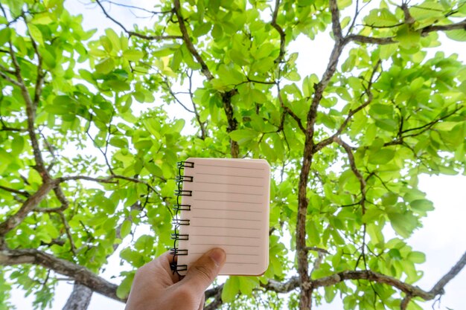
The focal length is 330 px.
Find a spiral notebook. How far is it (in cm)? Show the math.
Position in the image: (222, 212)
Endpoints: (221, 159), (224, 273)
Size in the image = √((224 − 221)² + (273 − 159)²) = 114 px
Physical size ≈ 10.4 cm
Depth = focal length × physical size / size in the image = 330 × 10.4 / 114 = 30.1 cm
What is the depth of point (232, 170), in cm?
30.5
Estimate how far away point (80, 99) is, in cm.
43.5
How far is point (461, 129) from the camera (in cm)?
38.8
